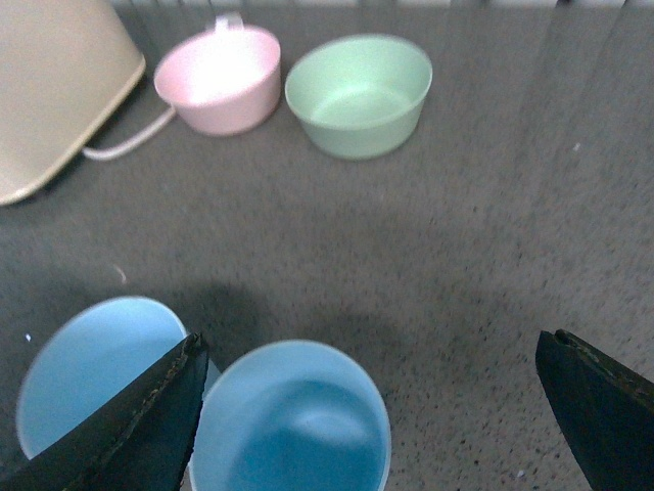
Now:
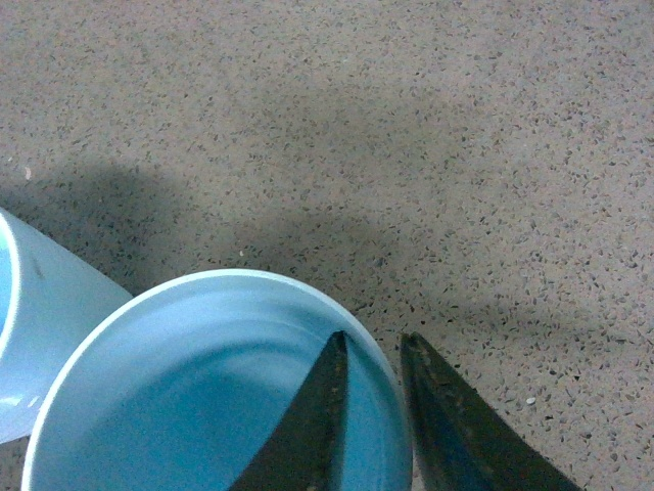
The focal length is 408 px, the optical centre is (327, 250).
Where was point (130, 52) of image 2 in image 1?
[228, 202]
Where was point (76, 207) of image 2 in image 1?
[185, 311]
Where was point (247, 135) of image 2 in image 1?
[308, 262]
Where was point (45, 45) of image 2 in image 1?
[171, 196]
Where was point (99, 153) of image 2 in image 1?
[203, 273]
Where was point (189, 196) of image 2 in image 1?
[265, 305]
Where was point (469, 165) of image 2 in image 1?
[471, 287]
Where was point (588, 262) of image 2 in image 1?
hidden
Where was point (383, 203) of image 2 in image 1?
[407, 314]
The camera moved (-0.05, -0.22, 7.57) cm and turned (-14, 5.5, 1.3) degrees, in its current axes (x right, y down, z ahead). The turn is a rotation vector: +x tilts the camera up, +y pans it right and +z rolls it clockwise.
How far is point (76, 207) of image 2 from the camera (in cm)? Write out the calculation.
In image 1: (185, 311)
Lens distortion: small
Corrected for the turn = (185, 311) rotated by (14, -5.5, -1.3) degrees = (141, 215)
Disparity in x = 141 - 76 = 65 px
Pixels from centre = 141 - 327 = -186 px
Depth = (focal length × move right - pixels from centre × move ahead) / disparity = (408 × (-0.05) - (-186) × 7.57) / 65 = (-20.4 - (-1408.02)) / 65 = 1387.62 / 65 = 21.3 cm
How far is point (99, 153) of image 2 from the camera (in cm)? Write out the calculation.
In image 1: (203, 273)
Lens distortion: small
Corrected for the turn = (203, 273) rotated by (14, -5.5, -1.3) degrees = (156, 175)
Disparity in x = 156 - 99 = 57 px
Pixels from centre = 156 - 327 = -171 px
Depth = (focal length × move right - pixels from centre × move ahead) / disparity = (408 × (-0.05) - (-171) × 7.57) / 57 = (-20.4 - (-1294.47)) / 57 = 1274.07 / 57 = 22.4 cm
